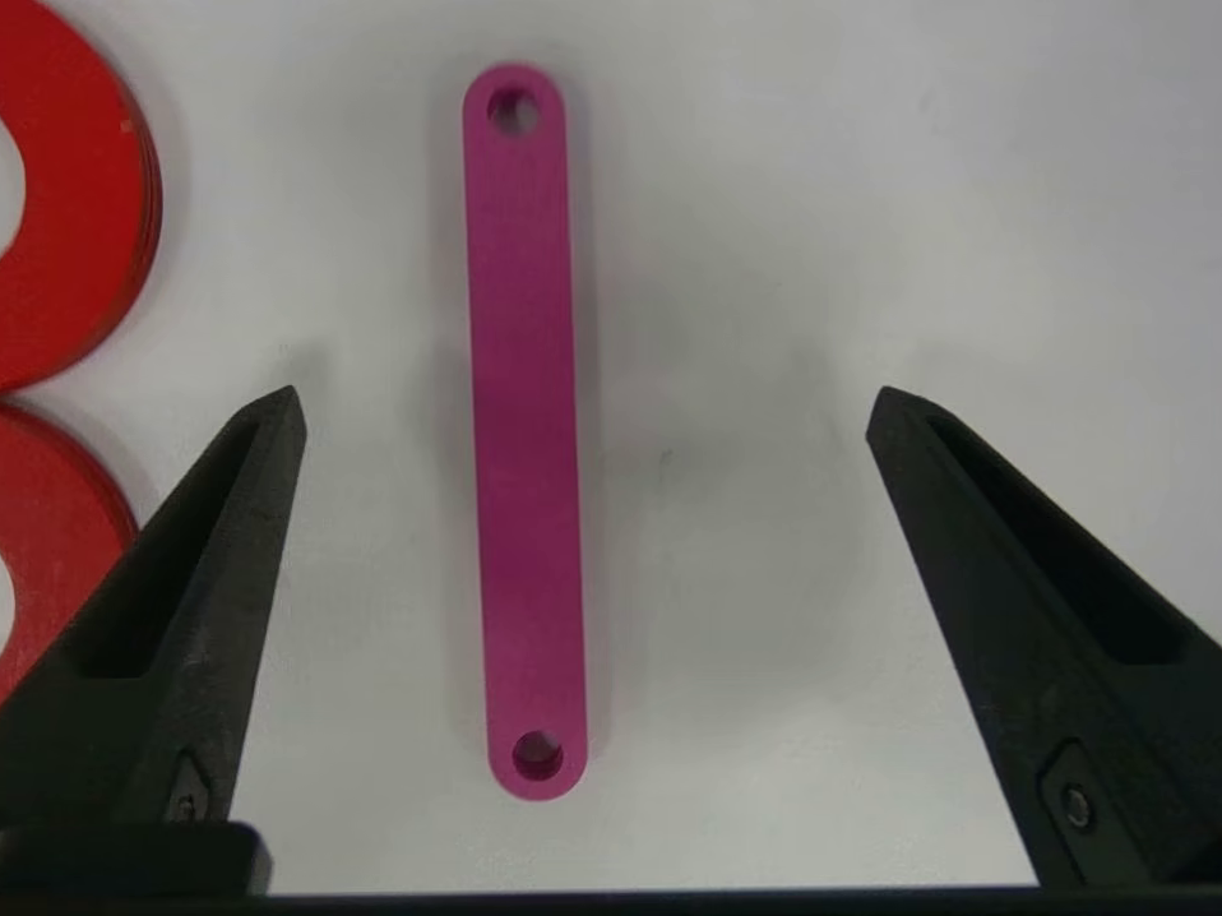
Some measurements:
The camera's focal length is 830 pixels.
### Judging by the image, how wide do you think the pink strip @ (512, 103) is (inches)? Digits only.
0.7

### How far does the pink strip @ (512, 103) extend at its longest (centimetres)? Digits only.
12.9

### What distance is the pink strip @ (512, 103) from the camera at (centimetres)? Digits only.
14.7

